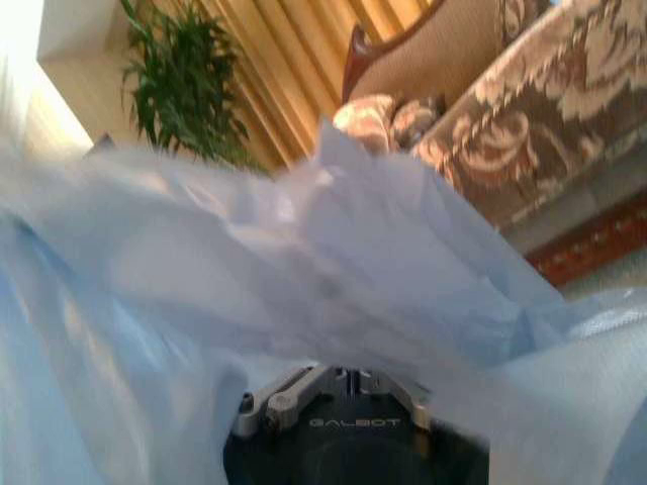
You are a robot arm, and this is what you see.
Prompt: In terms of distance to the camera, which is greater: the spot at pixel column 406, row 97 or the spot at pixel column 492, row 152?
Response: The spot at pixel column 406, row 97 is more distant.

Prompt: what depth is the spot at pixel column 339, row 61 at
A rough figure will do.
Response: 8 ft or so.

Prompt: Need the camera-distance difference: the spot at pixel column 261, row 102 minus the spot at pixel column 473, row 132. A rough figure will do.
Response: Roughly 7 ft.

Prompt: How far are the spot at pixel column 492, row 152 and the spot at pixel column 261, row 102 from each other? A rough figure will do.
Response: Around 8 ft, point to point.

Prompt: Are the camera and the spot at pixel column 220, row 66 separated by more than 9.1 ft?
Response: no

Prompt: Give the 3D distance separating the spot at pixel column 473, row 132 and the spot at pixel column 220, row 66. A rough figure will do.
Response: It's about 6 ft.

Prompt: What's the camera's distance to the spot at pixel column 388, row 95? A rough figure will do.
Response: 5 ft, roughly.

